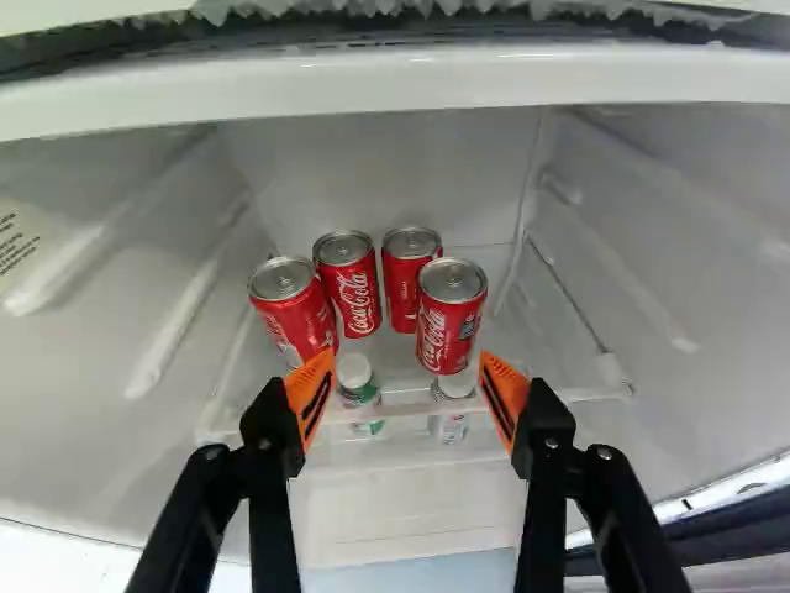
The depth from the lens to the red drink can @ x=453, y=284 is 23.0 cm.
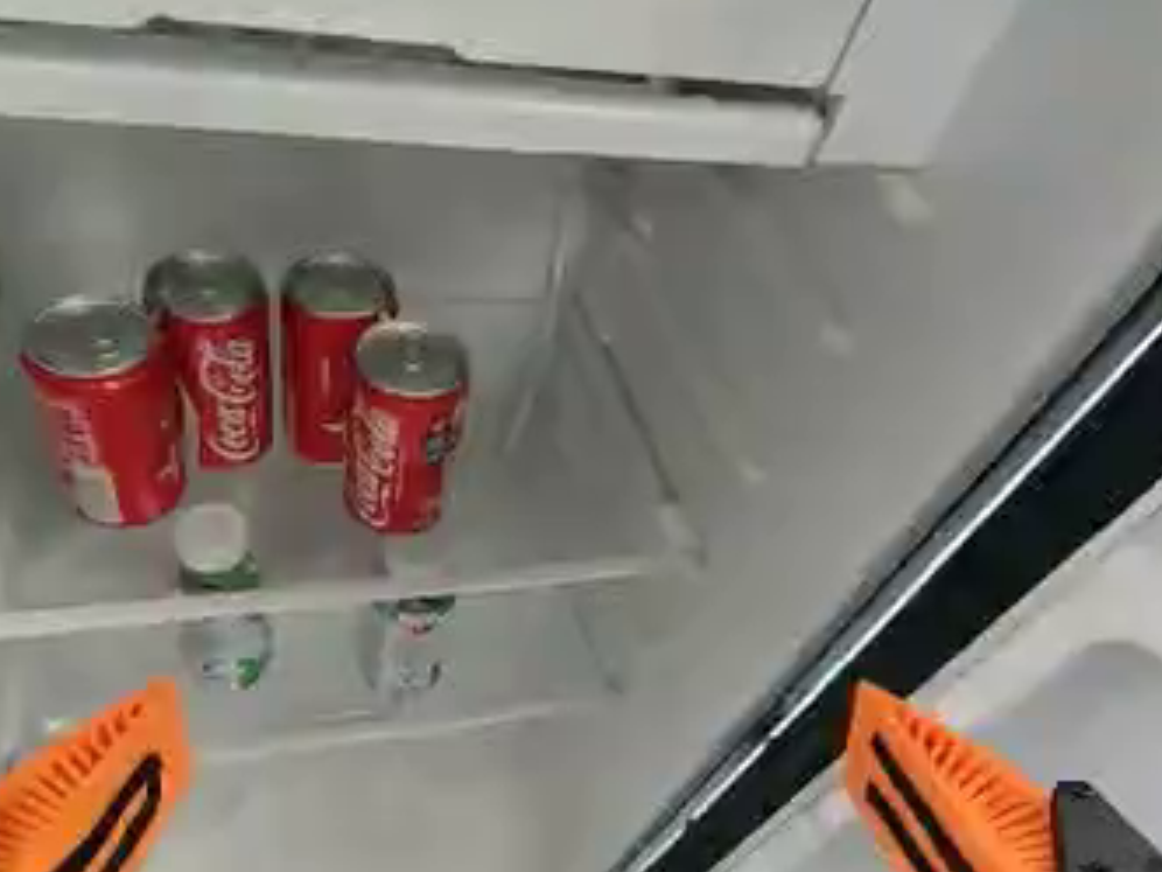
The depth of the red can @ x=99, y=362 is 35.1 cm.
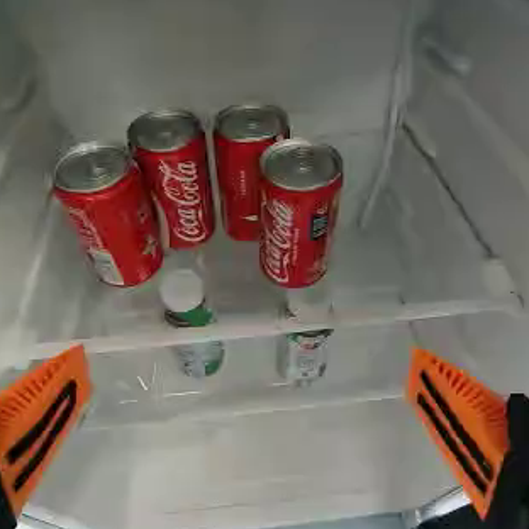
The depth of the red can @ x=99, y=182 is 26.0 cm.
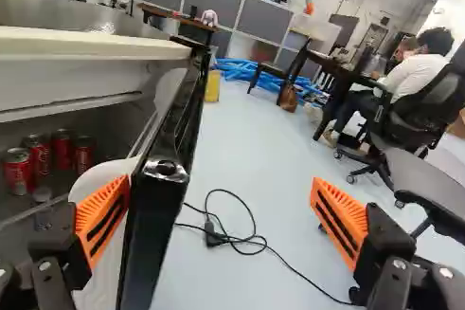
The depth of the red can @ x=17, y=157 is 49.2 cm.
